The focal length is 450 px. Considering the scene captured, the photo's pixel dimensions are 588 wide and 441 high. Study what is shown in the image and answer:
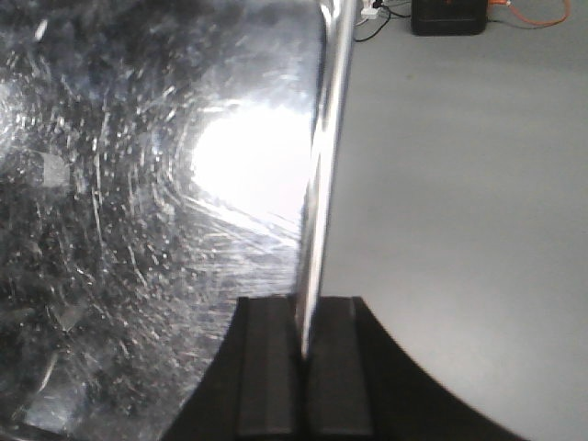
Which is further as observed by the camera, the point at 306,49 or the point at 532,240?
the point at 532,240

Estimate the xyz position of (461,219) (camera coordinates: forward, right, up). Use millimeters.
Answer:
(1097, 413, -33)

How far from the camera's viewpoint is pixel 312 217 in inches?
6.75

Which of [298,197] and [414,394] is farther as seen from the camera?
[298,197]

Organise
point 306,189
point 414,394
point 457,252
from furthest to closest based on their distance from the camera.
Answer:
point 457,252
point 306,189
point 414,394

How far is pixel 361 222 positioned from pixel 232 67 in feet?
3.401

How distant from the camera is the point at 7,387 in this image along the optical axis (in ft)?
0.701

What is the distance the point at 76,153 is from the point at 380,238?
41.85 inches

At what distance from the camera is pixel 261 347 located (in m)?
0.091

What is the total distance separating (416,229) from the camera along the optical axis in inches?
47.22

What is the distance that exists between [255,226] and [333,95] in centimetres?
6.0

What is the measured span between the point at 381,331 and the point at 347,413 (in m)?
0.025

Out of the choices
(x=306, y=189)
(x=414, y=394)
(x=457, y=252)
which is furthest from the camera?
(x=457, y=252)

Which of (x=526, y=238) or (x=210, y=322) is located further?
(x=526, y=238)

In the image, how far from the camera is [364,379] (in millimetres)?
80

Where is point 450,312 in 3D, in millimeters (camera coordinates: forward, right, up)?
(1169, 411, -277)

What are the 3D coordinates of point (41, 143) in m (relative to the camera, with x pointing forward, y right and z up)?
(0.211, -0.115, 0.029)

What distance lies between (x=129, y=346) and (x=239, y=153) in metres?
0.096

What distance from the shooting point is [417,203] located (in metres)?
1.221

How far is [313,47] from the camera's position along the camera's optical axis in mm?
178

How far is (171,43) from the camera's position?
193 mm

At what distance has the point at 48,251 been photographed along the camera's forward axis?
207mm

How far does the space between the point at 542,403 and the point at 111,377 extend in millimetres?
1161
